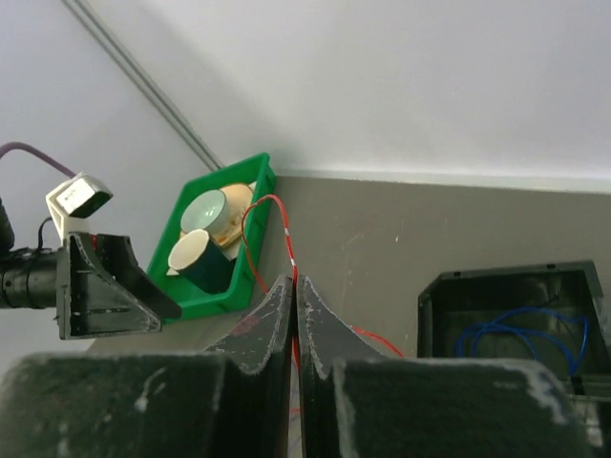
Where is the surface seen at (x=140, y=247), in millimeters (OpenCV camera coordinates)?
(-409, 38, 927)

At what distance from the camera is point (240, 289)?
615mm

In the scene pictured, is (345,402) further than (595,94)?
No

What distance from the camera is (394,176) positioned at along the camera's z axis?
68.0cm

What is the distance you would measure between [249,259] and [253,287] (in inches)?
2.04

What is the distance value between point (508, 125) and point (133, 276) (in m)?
0.526

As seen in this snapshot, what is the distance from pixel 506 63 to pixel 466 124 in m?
0.107

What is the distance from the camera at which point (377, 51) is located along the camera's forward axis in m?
0.517

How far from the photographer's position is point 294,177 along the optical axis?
0.823m

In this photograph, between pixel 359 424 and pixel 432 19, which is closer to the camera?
pixel 359 424

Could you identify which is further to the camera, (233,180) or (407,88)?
(233,180)

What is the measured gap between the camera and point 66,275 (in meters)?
0.351

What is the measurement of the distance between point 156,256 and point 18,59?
449mm

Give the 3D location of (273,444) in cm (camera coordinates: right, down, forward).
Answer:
(-0.5, 3.6, 6.4)

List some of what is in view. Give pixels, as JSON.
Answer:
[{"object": "red cable", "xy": [289, 242]}]

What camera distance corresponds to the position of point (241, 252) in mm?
644

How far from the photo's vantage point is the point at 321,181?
0.767 m

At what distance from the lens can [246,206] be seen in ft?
2.510
